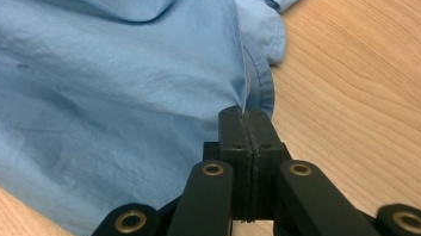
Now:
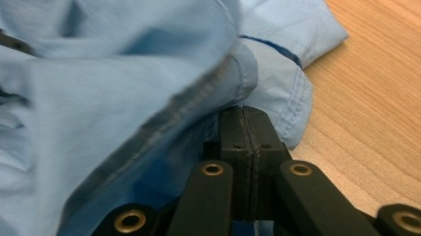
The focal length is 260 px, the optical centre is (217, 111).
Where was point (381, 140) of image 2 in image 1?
[342, 55]
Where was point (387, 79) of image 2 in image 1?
[347, 18]
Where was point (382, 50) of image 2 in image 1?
[344, 0]
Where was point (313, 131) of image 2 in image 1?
[297, 50]
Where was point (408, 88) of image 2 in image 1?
[361, 24]
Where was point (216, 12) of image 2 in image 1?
out of view
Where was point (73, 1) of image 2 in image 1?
out of view
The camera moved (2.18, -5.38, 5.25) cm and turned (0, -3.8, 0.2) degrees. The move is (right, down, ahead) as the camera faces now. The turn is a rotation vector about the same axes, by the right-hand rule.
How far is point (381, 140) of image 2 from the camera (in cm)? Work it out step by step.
Same point in image 1: (342, 55)
Lens distortion: small
With the camera's turn undone = (342, 55) rotated by (0, 3.8, -0.2) degrees = (364, 53)
Parallax in y = 53 - 140 = -87 px
Pixels from centre = 53 - 111 = -58 px
Depth = (focal length * move down - pixels from centre * move ahead) / parallax = (260 * (-5.38) - (-58) * 5.25) / (-87) = (-1398.8 - (-304.5)) / (-87) = -1094.3 / (-87) = 12.6 cm
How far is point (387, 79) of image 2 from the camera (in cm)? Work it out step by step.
Same point in image 1: (347, 18)
Lens distortion: small
With the camera's turn undone = (347, 18) rotated by (0, 3.8, -0.2) degrees = (369, 14)
Parallax in y = 14 - 79 = -65 px
Pixels from centre = 14 - 111 = -97 px
Depth = (focal length * move down - pixels from centre * move ahead) / parallax = (260 * (-5.38) - (-97) * 5.25) / (-65) = (-1398.8 - (-509.25)) / (-65) = -889.55 / (-65) = 13.7 cm
